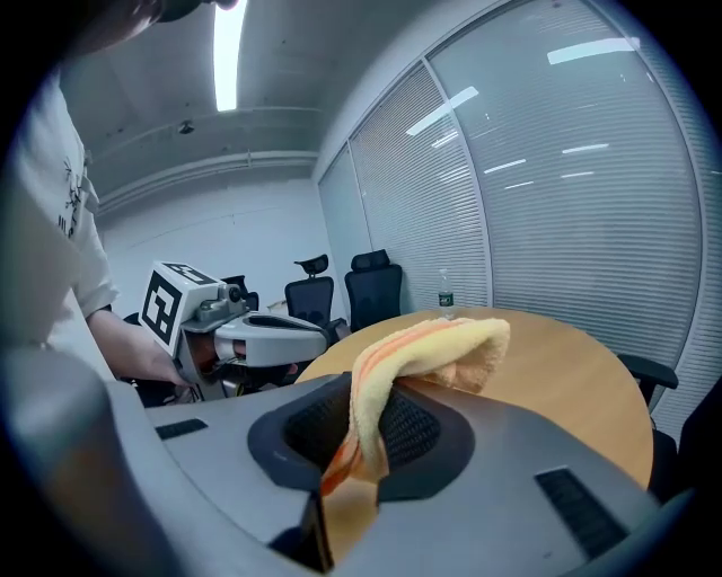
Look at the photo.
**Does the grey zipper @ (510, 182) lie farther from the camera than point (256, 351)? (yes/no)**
no grey zipper visible

**depth of point (318, 143)
I need it in cm.**
213.6

**So how far away from us is point (451, 159) in this picture, in cm?**
80.4

